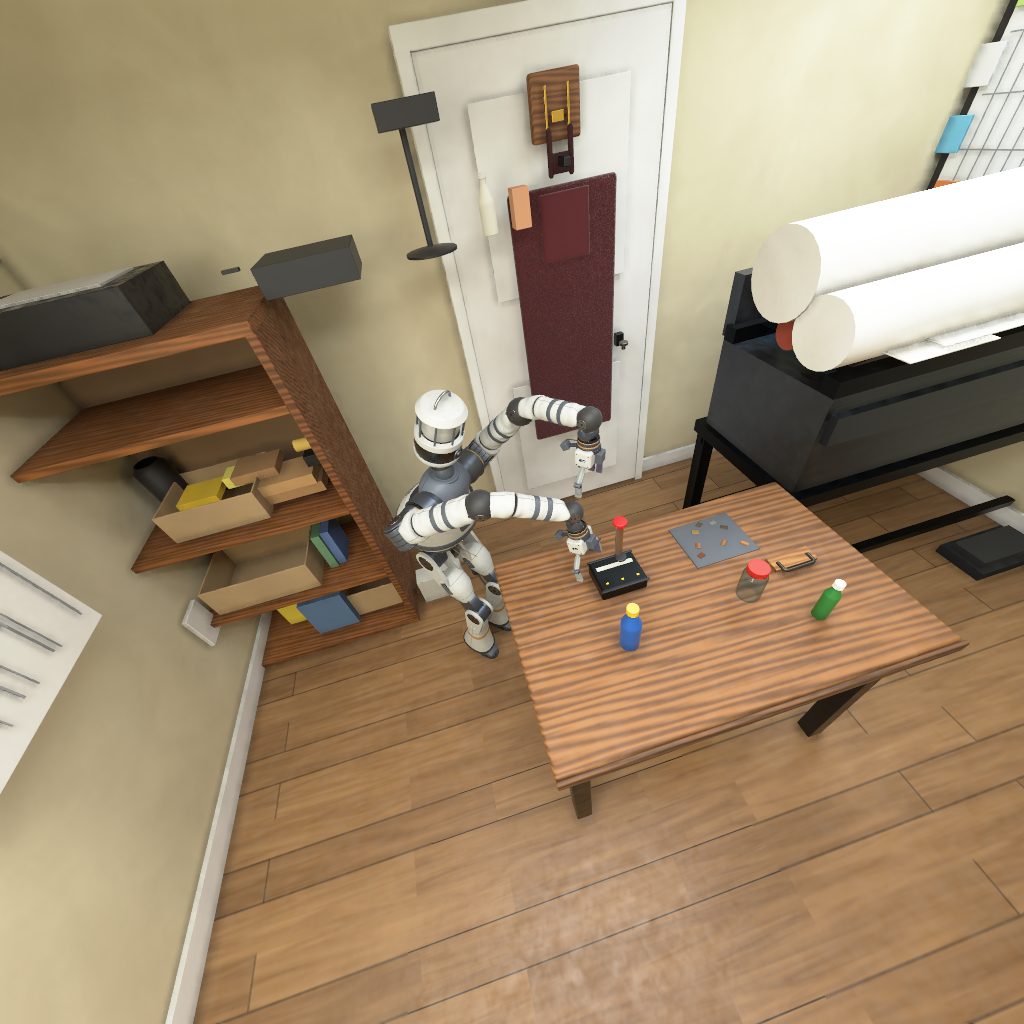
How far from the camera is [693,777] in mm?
1571

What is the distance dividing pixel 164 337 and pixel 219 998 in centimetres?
209.6

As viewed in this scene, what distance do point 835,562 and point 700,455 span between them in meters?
0.932

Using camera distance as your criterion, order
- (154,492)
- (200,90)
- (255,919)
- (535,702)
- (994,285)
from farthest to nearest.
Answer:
(154,492), (255,919), (200,90), (994,285), (535,702)

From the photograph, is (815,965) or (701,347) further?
(701,347)

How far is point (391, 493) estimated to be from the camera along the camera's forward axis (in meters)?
2.480

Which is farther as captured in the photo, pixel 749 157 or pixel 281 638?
pixel 281 638

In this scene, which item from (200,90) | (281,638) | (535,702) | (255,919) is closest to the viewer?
(535,702)

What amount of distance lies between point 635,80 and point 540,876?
2.860m

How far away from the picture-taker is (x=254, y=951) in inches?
55.29

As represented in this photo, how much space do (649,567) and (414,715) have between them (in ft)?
4.300

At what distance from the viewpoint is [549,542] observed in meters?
2.526

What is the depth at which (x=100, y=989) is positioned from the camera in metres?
1.116

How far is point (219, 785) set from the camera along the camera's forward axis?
1.705 m

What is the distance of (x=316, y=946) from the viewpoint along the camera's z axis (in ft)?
4.562

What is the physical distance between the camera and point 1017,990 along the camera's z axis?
112.2 centimetres

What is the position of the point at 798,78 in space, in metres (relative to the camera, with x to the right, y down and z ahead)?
(1.160, -1.755, 1.650)

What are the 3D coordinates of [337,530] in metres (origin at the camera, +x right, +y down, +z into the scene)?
(-0.865, 0.092, 2.020)

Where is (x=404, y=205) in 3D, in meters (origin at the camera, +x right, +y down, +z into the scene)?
(-0.422, -1.204, 1.602)

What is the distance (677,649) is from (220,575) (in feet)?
6.763

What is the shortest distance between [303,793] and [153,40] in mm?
2650

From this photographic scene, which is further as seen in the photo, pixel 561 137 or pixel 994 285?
pixel 561 137

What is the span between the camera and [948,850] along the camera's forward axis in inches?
52.42
